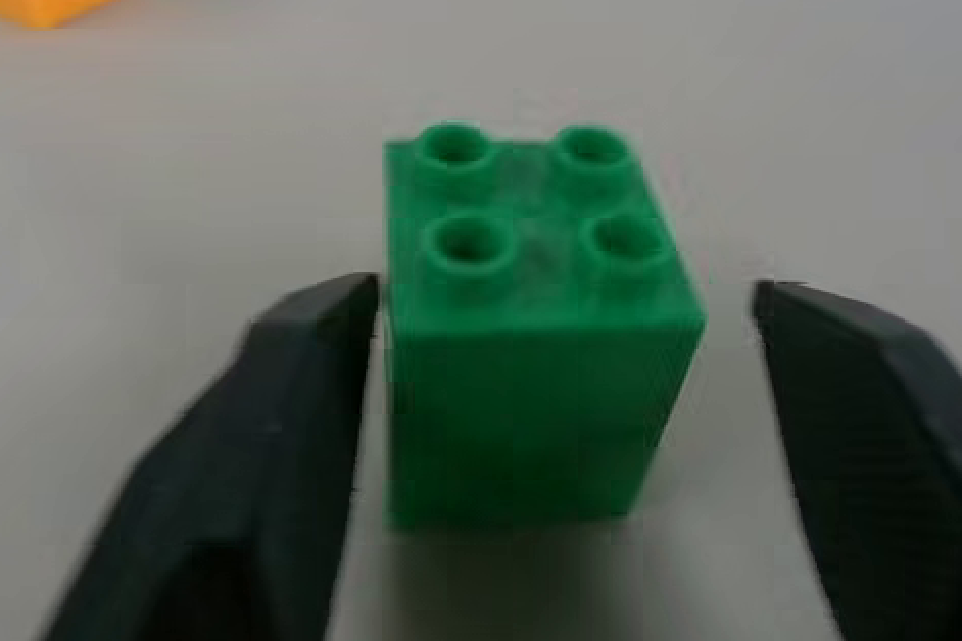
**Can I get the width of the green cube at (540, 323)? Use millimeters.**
About 33 mm across.

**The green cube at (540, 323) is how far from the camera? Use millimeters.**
About 82 mm.

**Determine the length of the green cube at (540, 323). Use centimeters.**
About 5.0 cm.

